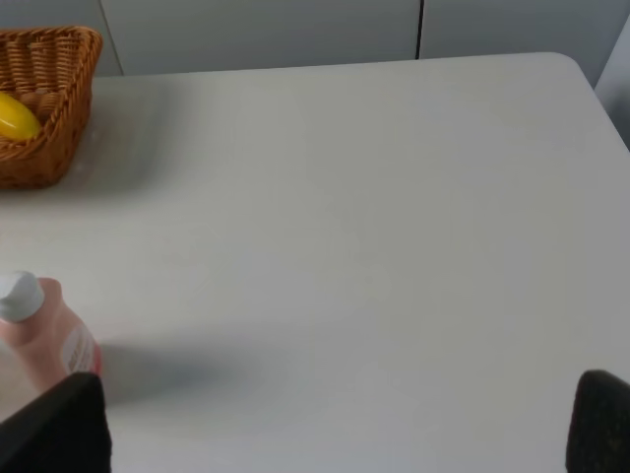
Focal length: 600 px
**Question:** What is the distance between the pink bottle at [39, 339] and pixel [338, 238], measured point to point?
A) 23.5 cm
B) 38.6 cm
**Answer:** A)

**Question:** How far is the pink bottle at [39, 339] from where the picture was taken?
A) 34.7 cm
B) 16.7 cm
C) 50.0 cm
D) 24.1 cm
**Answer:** A)

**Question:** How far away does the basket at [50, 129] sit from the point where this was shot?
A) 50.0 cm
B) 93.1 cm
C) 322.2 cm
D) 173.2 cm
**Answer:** A)

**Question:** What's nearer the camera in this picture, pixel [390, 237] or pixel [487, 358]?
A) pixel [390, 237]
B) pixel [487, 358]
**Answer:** B)

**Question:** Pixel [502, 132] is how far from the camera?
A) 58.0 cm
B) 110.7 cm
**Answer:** A)

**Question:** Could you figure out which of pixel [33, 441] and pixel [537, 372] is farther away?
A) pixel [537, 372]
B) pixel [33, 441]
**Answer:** A)

